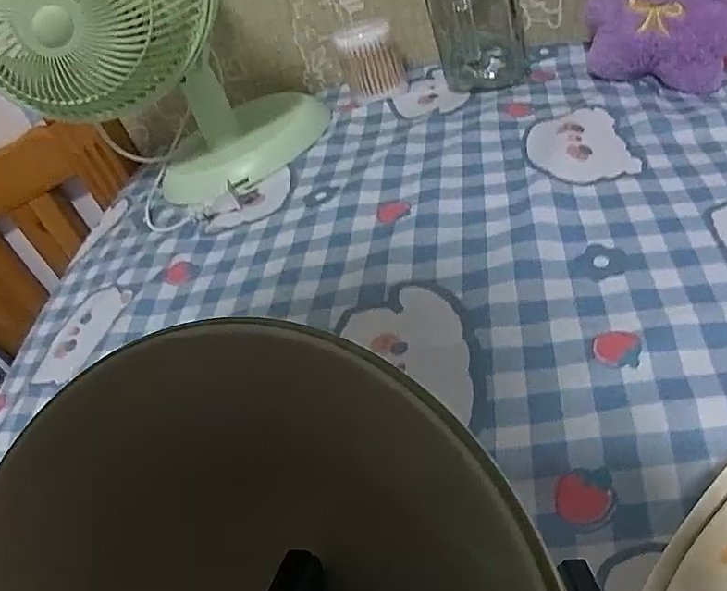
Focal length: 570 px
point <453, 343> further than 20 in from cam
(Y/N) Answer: N.
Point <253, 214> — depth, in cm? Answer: Relative to the camera, point <253, 214> sits at a depth of 43.5 cm.
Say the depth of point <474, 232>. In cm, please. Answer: Point <474, 232> is at a depth of 33.2 cm.
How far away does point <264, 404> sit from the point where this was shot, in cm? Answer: The range from the camera to point <264, 404> is 10.0 cm.
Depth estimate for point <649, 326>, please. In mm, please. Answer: Point <649, 326> appears at a camera distance of 243 mm.
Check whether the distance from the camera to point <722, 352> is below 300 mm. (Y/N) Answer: Y.
